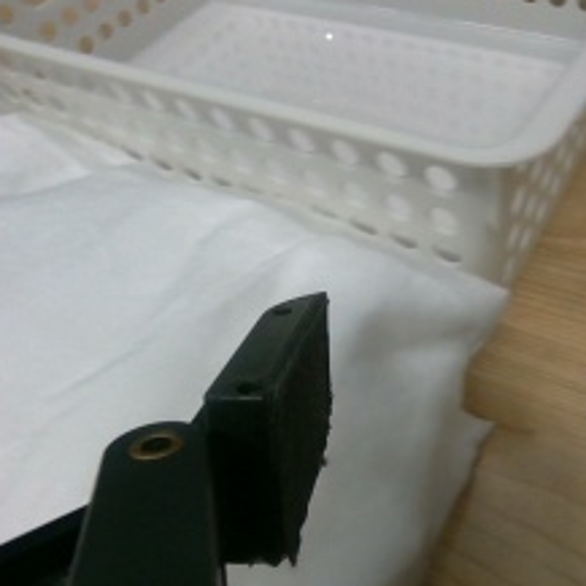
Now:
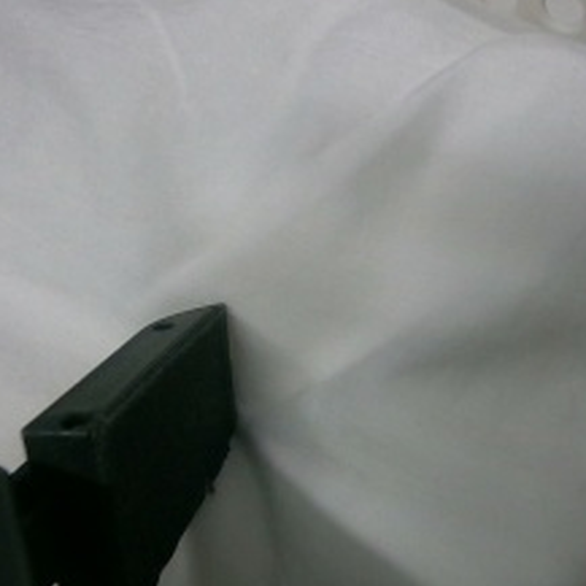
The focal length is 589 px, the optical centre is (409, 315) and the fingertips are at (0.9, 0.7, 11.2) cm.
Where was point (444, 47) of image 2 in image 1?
[281, 240]
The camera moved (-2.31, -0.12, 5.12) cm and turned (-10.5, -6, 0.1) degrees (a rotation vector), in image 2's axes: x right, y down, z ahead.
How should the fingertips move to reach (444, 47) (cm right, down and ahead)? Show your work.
In image 1: (281, 240)
Lens distortion: small
Without the rotation = (281, 240) rotated by (10.5, 6, -0.1) degrees = (340, 129)
Shift in x = 340 - 444 = -104 px
Pixels from centre = 340 - 409 = -69 px
Depth = (focal length * move right - pixels from centre * move ahead) / shift = (589 * (-2.31) - (-69) * 5.12) / (-104) = (-1360.59 - (-353.28)) / (-104) = -1007.31 / (-104) = 9.7 cm
Right of the camera = (x - centre x) * depth / focal length = (444 - 409) * 9.7 / 589 = 0.6 cm
Down from the camera = (y - centre y) * depth / focal length = (47 - 315) * 9.7 / 589 = -4.4 cm
From the fingertips = (right, down, depth) - fingertips = (0.6, -4.4, 9.7) - (0.9, 0.7, 11.2) = (-0.3, -5.1, -1.5) cm
Between the fingers? no
